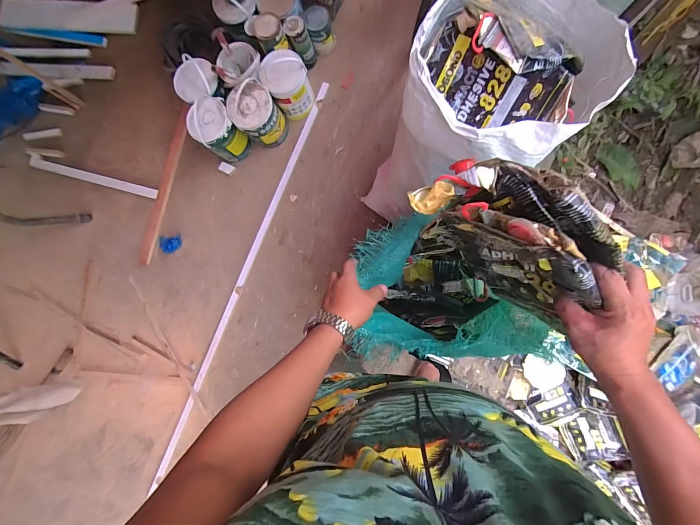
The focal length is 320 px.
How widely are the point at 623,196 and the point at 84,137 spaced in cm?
252.1

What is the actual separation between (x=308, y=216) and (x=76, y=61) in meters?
1.566

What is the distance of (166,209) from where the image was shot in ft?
4.842

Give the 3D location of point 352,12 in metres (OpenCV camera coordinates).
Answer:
(0.009, -1.108, 1.437)

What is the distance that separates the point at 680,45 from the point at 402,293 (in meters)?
1.654

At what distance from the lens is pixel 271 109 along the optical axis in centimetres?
124.4

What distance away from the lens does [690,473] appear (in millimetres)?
312

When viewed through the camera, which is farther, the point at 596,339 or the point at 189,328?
the point at 189,328

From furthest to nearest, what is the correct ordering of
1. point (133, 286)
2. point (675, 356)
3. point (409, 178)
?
point (133, 286) → point (675, 356) → point (409, 178)

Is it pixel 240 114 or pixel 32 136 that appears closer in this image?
pixel 240 114

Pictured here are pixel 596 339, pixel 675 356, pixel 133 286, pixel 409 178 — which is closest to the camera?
pixel 596 339

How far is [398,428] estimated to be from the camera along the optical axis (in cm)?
26.5

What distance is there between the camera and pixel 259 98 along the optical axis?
1242 millimetres

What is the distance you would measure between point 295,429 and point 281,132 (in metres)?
1.274

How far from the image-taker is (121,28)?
5.457 feet

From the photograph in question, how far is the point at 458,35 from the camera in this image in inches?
23.46

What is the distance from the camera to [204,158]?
4.778 ft

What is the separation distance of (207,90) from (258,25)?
1.009 ft

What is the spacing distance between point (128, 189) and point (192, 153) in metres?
0.392

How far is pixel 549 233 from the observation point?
0.338 meters

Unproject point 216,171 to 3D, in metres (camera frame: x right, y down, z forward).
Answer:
(-0.599, -0.410, 1.461)

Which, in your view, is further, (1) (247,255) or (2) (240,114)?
(1) (247,255)

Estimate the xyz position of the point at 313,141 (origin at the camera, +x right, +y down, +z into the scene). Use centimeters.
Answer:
(-15.7, -52.4, 140.4)
